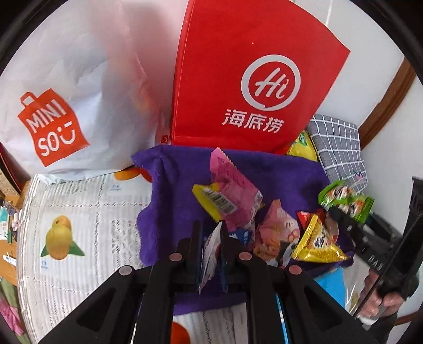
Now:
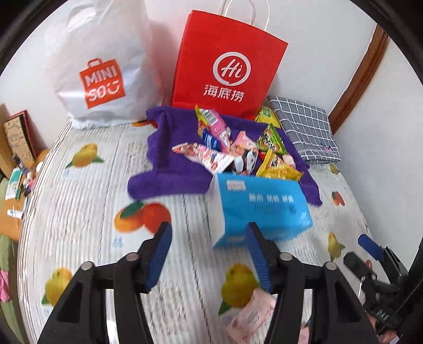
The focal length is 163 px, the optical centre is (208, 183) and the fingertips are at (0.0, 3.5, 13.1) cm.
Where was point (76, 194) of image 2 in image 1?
[65, 302]
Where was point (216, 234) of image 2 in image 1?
out of view
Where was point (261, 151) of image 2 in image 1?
[300, 212]
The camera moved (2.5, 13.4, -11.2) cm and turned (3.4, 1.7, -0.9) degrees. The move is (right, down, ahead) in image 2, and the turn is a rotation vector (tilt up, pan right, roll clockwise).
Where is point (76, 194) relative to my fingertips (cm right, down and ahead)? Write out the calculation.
Match in image 1: (65, 302)
Lens distortion: too large to triangulate
Estimated depth: about 19.7 cm
Right of the camera: about -21.1 cm
Down from the camera: about 1.8 cm
Offset = (right, down, depth) - fingertips = (-21.1, 1.8, 19.7) - (0.0, 3.5, 13.1) = (-21.1, -1.7, 6.6) cm
Between the fingers? no
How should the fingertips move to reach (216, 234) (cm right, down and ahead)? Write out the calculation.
Match in image 1: out of view, so can't triangulate
Estimated depth: about 20.0 cm
Right of the camera = (x - centre x) * depth / focal length = (216 - 208) * 20.0 / 163 = 1.0 cm
Down from the camera = (y - centre y) * depth / focal length = (234 - 183) * 20.0 / 163 = 6.3 cm
Offset = (right, down, depth) - fingertips = (1.0, 6.3, 20.0) - (0.0, 3.5, 13.1) = (1.0, 2.8, 6.9) cm
Between the fingers? no
